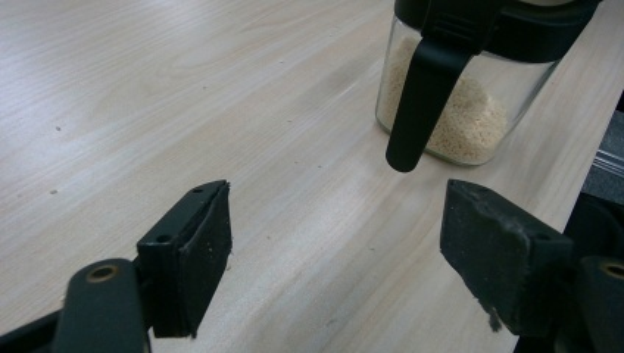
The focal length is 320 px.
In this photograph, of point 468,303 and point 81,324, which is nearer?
point 81,324

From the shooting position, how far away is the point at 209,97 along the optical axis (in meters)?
0.215

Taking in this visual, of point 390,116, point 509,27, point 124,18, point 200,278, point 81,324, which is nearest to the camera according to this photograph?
point 81,324

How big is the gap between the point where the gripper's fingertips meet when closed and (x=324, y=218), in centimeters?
4.9

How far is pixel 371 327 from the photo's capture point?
0.128 meters

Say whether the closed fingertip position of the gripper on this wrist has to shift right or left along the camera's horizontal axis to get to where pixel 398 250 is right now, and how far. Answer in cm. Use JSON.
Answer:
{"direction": "right", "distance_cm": 3.0}

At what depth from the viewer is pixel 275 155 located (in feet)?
0.603

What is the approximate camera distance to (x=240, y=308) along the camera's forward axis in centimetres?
13.2

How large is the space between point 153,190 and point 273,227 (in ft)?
0.222

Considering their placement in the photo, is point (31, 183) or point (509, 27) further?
point (31, 183)

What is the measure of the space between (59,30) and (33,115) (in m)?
0.114

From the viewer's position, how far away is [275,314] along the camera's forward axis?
131 millimetres

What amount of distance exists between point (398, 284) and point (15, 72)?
0.961 feet

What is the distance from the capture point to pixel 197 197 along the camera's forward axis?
0.276 ft

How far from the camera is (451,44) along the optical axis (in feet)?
0.381

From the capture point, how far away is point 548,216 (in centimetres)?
15.9

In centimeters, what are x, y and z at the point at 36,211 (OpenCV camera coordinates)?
(-13.7, 1.8, 15.7)

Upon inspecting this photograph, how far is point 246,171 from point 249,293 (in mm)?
67

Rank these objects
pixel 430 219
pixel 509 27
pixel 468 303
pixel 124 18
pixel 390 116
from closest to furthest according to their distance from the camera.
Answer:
pixel 509 27
pixel 468 303
pixel 430 219
pixel 390 116
pixel 124 18

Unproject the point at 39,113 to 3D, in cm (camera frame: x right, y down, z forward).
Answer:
(-17.3, -4.0, 20.2)

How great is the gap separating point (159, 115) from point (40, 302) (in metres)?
0.117

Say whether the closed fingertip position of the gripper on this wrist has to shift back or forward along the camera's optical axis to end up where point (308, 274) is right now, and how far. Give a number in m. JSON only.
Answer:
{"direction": "forward", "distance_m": 0.029}

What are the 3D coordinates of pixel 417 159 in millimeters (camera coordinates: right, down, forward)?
(49, -7, 145)

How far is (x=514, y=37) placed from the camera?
0.376 feet

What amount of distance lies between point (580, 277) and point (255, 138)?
0.161 meters

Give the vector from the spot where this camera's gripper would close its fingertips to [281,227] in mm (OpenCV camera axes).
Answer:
(-25, 18, 43)
